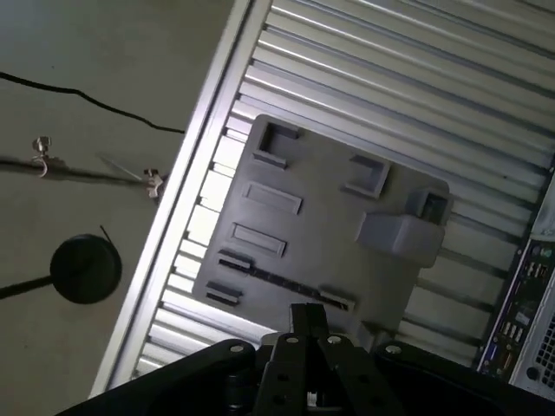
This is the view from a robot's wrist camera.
**Question:** So how far is the pale floor at pixel x=88, y=43 from the tray at pixel x=320, y=217, in centimeters?
**Answer:** 120.5 cm

**Question:** So how far is the surface at x=284, y=247 from the stand at pixel x=84, y=269, in centimeters?
**Answer:** 104.6 cm

**Question:** So how far is the surface at x=233, y=398 from the surface at x=351, y=62, in centimeters?
**Answer:** 34.7 cm

**Question:** So how far is the surface at x=326, y=136 from the surface at x=168, y=14, in centimeters?
**Answer:** 106.8 cm

**Question:** So how far is the surface at x=437, y=139 from the surface at x=509, y=309, in centimeters?
**Answer:** 18.8 cm

**Question:** From the camera's point of view, which is nearer: the stand at pixel x=84, y=269 or the tray at pixel x=320, y=217?
**Answer:** the tray

**Question:** Camera distance of the pale floor at pixel x=88, y=43, in centimeters?
**Answer:** 115.5 cm

